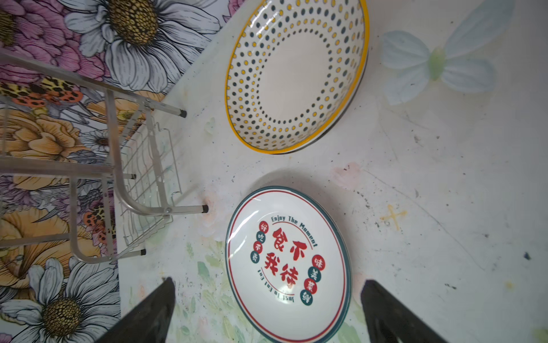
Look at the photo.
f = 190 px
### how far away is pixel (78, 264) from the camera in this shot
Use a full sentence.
In this image, the depth of pixel (78, 264) is roughly 0.650 m.

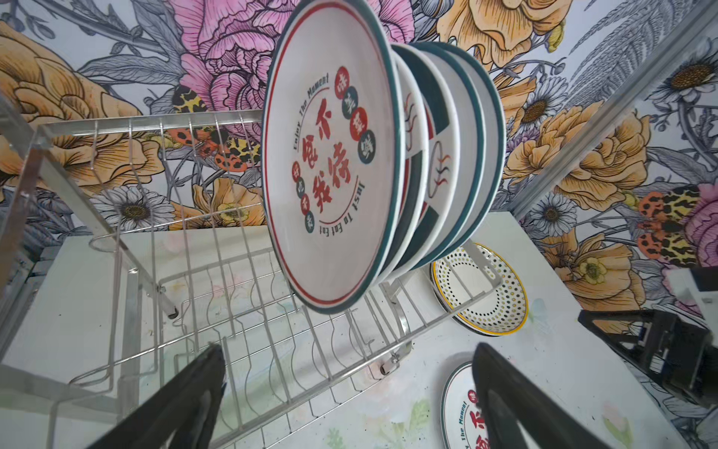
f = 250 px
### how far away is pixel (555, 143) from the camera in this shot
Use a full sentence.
In this image, the depth of pixel (555, 143) is roughly 0.657 m.

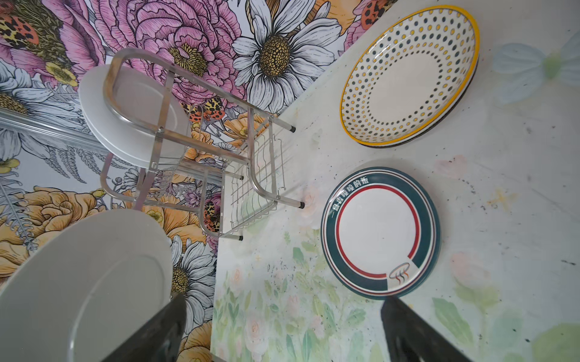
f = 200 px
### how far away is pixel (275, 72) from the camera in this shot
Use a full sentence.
In this image, the depth of pixel (275, 72) is roughly 0.568 m.

